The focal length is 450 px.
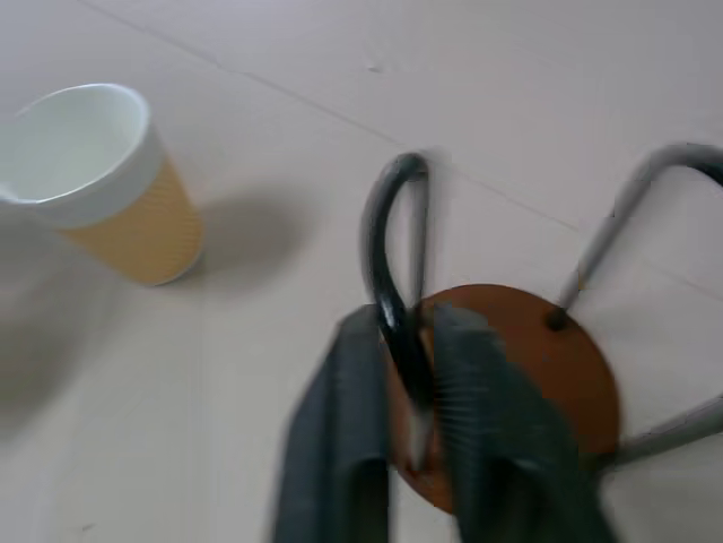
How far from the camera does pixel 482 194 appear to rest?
269 millimetres

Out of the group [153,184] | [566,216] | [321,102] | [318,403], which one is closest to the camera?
[318,403]

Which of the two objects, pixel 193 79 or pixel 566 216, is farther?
pixel 193 79

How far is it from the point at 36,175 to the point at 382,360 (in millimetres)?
206

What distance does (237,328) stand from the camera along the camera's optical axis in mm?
238

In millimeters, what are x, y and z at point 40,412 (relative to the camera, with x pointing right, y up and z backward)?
(-160, -70, -225)

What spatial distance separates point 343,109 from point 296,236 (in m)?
0.115

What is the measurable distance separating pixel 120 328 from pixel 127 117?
0.368ft

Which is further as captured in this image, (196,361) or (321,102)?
(321,102)

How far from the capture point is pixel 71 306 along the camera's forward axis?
0.841 feet

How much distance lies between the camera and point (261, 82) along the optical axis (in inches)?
13.73

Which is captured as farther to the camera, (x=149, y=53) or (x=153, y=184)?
(x=149, y=53)

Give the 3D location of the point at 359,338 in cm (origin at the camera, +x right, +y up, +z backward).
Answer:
(0.0, -1.2, -7.9)

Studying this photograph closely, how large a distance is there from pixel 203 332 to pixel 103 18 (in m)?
0.374

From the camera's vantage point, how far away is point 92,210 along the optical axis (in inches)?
7.63

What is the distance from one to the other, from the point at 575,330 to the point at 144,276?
8.77 inches

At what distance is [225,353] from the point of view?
9.11 inches

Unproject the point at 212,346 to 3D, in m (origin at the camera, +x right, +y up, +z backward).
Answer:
(-0.075, -0.038, -0.234)

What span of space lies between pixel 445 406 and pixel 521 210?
0.687ft

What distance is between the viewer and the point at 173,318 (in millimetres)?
245

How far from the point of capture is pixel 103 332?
245 millimetres

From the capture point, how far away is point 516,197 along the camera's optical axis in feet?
0.873

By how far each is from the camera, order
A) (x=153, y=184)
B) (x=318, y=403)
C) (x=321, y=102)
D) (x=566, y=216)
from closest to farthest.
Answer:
(x=318, y=403) < (x=153, y=184) < (x=566, y=216) < (x=321, y=102)
